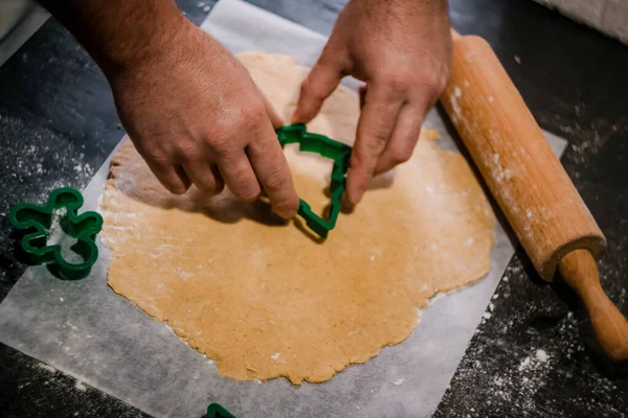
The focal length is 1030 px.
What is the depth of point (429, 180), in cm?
79.5
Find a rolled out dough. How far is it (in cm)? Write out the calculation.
Location: (290, 270)
Opposite edges: (111, 270), (491, 235)
Size in the image = sqrt((491 - 111)**2 + (270 - 235)**2) = 382 px
Physical size ~ 27.5 cm
Distance = focal length * physical size / size in the image = 1030 * 27.5 / 382 = 74.1 cm
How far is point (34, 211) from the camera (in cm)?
71.7
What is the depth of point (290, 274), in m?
0.734
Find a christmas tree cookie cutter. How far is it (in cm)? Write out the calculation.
Location: (337, 172)
Opposite edges: (304, 124), (332, 229)
Size in the image = sqrt((332 - 304)**2 + (229 - 124)**2) = 109 px
Physical size ~ 8.0 cm
Distance = focal length * physical size / size in the image = 1030 * 8.0 / 109 = 75.6 cm
